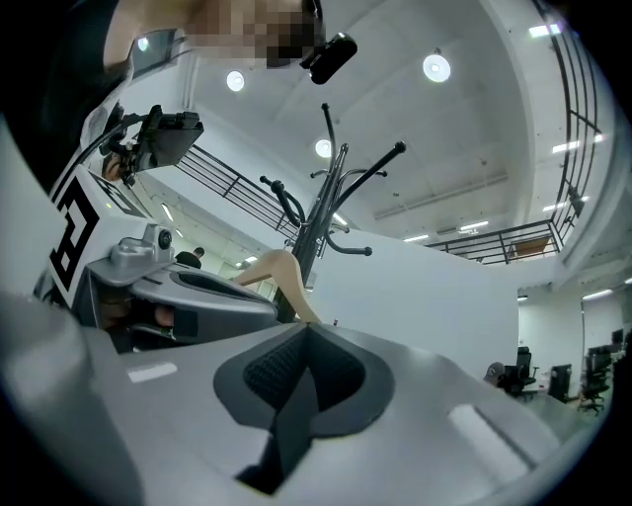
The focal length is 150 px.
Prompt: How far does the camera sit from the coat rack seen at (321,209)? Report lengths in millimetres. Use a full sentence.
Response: Looking through the camera, the coat rack seen at (321,209) is about 316 millimetres away.

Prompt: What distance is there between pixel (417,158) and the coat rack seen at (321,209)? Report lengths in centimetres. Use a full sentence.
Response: Going straight from pixel (417,158) to the coat rack seen at (321,209) covers 508.7 centimetres.

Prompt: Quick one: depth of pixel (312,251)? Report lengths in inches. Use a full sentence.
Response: The camera sees pixel (312,251) at a depth of 11.0 inches.

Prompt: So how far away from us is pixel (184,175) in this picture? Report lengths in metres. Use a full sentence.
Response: Relative to the camera, pixel (184,175) sits at a depth of 2.498 metres.

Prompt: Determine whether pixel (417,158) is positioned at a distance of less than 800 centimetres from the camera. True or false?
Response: true

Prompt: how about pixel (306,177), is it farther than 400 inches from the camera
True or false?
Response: false

